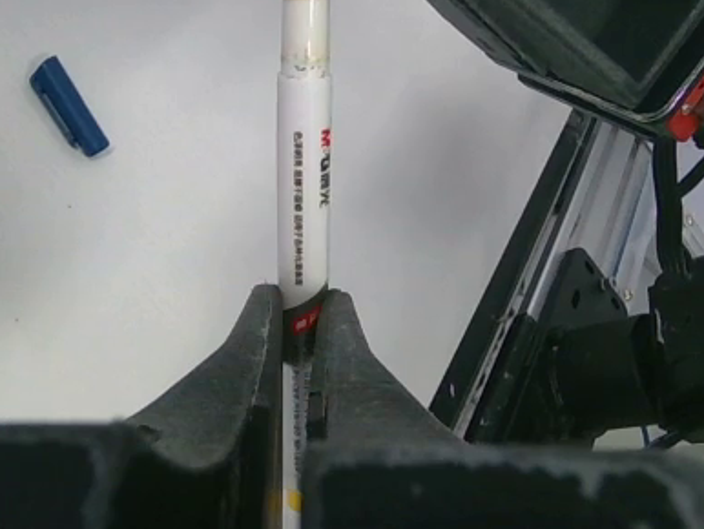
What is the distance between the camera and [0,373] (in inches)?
9.68

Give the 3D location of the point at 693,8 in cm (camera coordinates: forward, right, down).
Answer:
(12.8, 6.2, -4.7)

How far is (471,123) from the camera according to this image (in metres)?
0.48

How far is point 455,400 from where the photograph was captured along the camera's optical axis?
1.291ft

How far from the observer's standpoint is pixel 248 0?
372 millimetres

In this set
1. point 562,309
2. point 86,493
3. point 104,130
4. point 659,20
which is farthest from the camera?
point 562,309

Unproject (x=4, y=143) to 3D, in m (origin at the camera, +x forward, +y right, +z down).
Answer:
(0.267, -0.133, -0.046)

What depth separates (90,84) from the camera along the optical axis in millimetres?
297

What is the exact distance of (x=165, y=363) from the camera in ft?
0.94

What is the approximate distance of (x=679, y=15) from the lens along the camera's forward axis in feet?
0.42

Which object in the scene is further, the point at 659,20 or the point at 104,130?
the point at 104,130

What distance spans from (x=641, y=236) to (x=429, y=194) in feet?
0.82

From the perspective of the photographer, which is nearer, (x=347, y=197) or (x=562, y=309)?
(x=347, y=197)

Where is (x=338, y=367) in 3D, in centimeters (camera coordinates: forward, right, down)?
(10.0, -0.2, 1.4)

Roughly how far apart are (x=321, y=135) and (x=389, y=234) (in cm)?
26.8

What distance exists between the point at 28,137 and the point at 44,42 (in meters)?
0.04

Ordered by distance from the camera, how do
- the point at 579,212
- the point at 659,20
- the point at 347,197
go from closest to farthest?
the point at 659,20 → the point at 347,197 → the point at 579,212

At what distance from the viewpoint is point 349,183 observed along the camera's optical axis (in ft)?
1.26

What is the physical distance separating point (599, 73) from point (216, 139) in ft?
0.77

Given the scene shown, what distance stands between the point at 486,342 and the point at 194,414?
35.7 centimetres

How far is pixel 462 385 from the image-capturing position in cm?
40.2

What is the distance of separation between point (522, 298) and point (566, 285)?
0.04 m

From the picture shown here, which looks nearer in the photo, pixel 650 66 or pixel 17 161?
pixel 650 66
